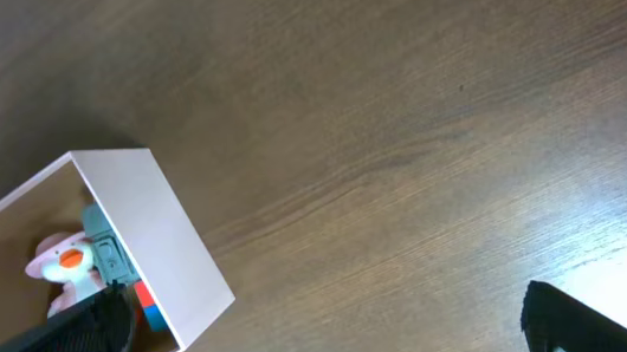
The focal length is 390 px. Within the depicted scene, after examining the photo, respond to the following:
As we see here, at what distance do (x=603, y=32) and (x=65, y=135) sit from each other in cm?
54.5

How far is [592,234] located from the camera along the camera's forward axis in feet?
1.097

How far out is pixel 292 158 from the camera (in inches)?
15.03

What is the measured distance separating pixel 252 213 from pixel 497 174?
0.238 metres

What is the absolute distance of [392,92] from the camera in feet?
1.174

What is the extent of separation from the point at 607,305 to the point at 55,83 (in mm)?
600

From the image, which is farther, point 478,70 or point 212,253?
point 212,253

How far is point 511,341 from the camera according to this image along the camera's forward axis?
1.168 ft

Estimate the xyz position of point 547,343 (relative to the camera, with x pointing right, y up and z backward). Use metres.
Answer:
(0.052, -0.037, -0.084)

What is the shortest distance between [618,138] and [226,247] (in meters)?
0.378

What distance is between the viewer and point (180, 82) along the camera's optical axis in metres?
0.399

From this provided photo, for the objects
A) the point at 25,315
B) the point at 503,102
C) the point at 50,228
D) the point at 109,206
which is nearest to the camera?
the point at 109,206

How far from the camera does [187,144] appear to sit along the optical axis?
15.86 inches

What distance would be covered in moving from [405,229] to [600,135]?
18.8 cm

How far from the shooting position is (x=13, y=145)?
1.463 feet

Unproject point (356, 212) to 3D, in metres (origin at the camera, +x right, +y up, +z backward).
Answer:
(0.042, -0.035, -0.374)

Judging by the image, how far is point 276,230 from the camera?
391 millimetres

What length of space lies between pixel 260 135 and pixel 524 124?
24.6 centimetres

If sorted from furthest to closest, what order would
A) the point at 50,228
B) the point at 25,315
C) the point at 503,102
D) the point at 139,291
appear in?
1. the point at 50,228
2. the point at 25,315
3. the point at 139,291
4. the point at 503,102

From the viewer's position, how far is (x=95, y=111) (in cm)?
42.1

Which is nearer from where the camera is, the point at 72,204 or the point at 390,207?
the point at 390,207

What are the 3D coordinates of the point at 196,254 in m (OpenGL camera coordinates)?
(-0.117, -0.079, -0.390)

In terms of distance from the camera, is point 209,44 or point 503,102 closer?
point 503,102
